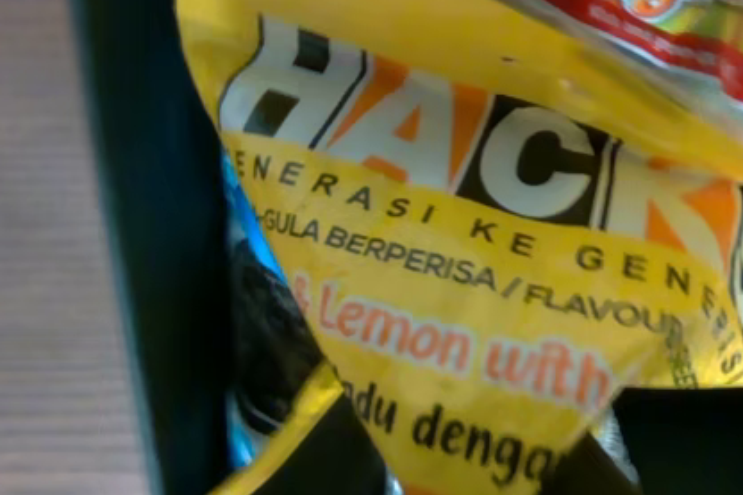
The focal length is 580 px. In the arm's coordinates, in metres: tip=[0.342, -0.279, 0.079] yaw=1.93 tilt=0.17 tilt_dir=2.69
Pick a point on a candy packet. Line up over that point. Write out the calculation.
Candy packet: at (550, 247)
Going straight down, the gripper lands at: (407, 207)
Offset right in the picture ≈ 0.011 m
Offset up in the picture ≈ 0.033 m (as if seen from straight overhead; perspective puts the point's pixel below the landing spot)
Picture right, in the arm's axes = (cos(yaw), sin(yaw)) = (cos(1.93), sin(1.93)) = (-0.352, 0.936)
Picture up, in the arm's axes = (-sin(yaw), cos(yaw)) = (-0.936, -0.352)
Move = offset right × picture right + offset up × picture up = 0.011 × (-0.352, 0.936) + 0.033 × (-0.936, -0.352) = (-0.035, -0.001) m
Goal = tip + move = (0.342, -0.279) + (-0.035, -0.001) = (0.307, -0.280) m
Distance to move = √((-0.035)² + (-0.001)²) = 0.035 m
Lined up before moving (within 0.02 m)? 0.035 ≥ 0.02, so no
